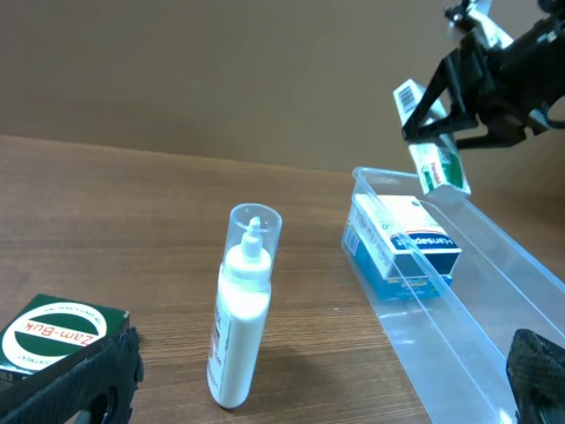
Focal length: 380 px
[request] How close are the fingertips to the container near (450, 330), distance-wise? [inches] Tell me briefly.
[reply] Estimated at 8.0 in.
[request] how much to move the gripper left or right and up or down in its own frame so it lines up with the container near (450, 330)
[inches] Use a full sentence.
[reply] Move the gripper 3.5 in to the right and 4.8 in down.
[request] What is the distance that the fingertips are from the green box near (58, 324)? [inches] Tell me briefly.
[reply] Something like 9.5 in.
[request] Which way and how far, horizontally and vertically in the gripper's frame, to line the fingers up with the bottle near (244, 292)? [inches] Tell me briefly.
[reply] You'd move 1.8 in to the left and 2.5 in down.
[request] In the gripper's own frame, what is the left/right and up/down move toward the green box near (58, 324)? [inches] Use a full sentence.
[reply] The gripper should go 7.1 in to the left and 4.2 in down.
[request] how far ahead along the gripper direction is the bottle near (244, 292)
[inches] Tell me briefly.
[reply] 4.0 in more.
